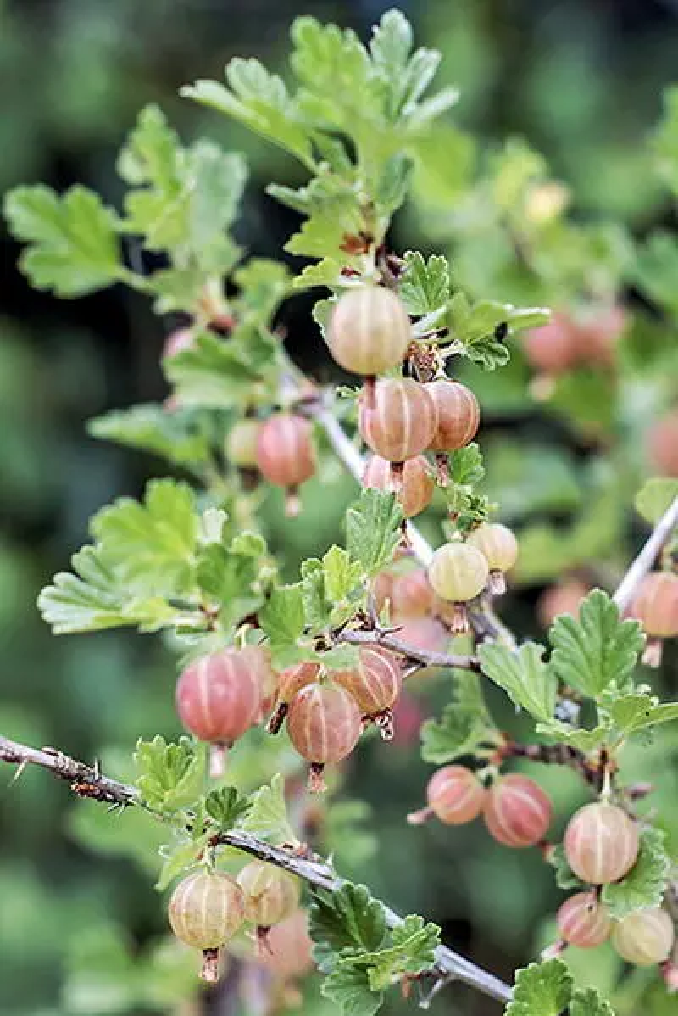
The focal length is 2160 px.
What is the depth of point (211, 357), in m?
0.552
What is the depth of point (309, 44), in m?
0.433
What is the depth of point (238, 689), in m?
0.395
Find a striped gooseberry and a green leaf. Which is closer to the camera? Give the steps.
Striped gooseberry: pixel (207, 915), depth ≈ 40.8 cm
Green leaf: pixel (155, 433), depth ≈ 59.4 cm
Depths: 40.8 < 59.4
Closer to the camera: striped gooseberry
